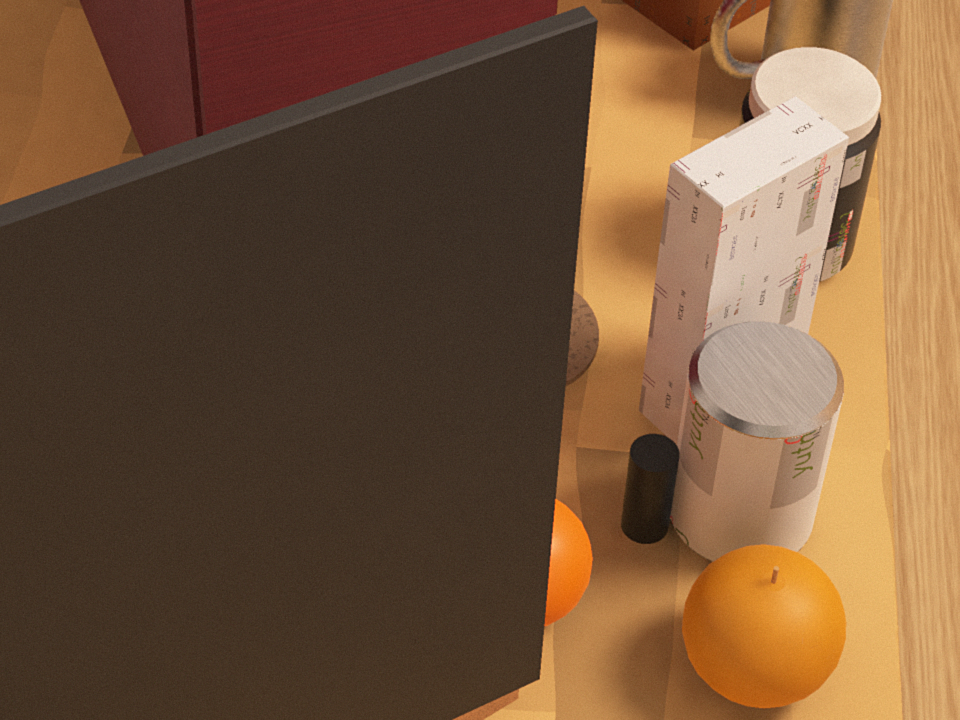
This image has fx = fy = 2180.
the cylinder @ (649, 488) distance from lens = 1.066 m.
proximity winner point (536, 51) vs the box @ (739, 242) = Point (536, 51).
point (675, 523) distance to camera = 1.097 m.
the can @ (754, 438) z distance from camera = 1.012 m.
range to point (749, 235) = 1.039 m.
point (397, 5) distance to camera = 1.061 m.
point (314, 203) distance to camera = 0.644 m.
